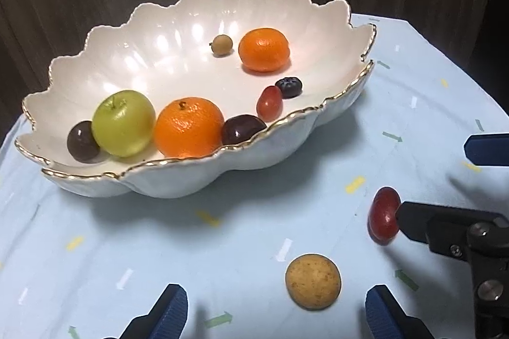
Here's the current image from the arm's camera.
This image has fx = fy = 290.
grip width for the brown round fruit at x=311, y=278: 1.1 inches.
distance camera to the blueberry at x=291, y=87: 8.4 inches.
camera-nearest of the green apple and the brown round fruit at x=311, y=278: The brown round fruit.
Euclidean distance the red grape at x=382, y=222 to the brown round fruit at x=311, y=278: 2.1 inches.
